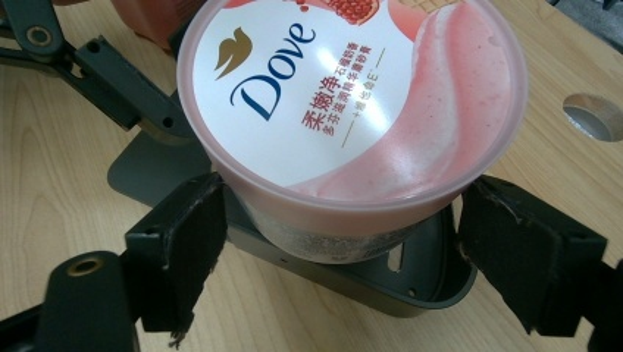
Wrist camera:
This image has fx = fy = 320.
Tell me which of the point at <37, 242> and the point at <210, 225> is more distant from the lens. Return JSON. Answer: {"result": "point at <37, 242>"}
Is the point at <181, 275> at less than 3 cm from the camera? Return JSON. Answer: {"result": false}
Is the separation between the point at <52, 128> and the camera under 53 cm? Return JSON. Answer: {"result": true}
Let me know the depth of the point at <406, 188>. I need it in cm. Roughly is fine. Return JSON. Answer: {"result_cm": 6}
